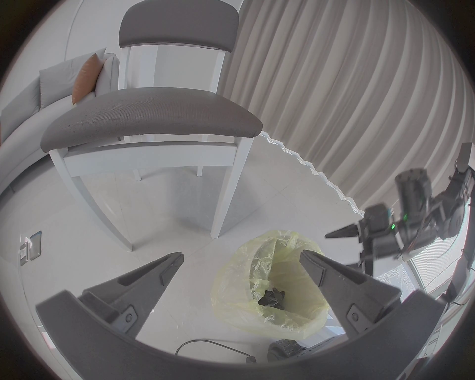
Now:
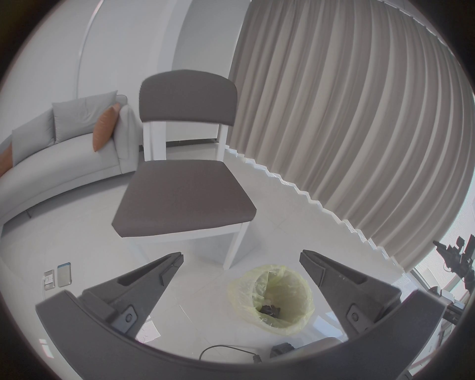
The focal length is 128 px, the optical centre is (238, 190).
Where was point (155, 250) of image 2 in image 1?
[131, 212]
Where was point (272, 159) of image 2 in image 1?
[273, 125]
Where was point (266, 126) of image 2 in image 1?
[269, 89]
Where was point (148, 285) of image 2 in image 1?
on the gripper
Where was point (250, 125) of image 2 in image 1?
[252, 88]
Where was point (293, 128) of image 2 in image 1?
[299, 92]
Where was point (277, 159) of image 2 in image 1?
[279, 125]
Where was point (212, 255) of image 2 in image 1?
[199, 219]
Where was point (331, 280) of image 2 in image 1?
on the gripper
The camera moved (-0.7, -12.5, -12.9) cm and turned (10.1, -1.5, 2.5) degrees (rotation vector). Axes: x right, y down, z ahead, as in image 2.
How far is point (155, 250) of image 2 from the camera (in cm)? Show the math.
Same point in image 1: (131, 212)
Lens distortion: too large to triangulate
Depth: about 56.7 cm
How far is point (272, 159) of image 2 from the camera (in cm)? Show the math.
Same point in image 1: (273, 125)
Lens distortion: too large to triangulate
Depth: about 159.8 cm
